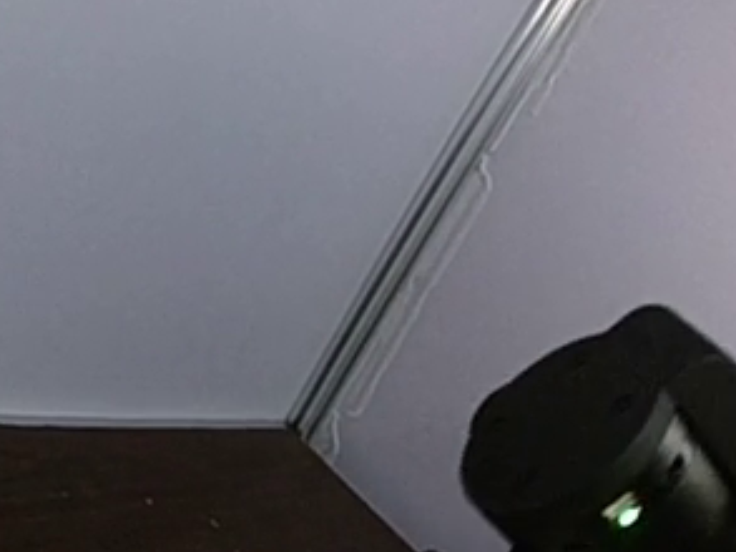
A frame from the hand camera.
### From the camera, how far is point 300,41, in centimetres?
roughly 70 cm

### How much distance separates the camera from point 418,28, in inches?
roughly 31 in

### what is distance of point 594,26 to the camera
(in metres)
roughly 0.87 m

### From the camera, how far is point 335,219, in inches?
roughly 34 in

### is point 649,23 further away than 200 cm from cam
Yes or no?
no

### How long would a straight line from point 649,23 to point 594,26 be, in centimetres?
roughly 6 cm

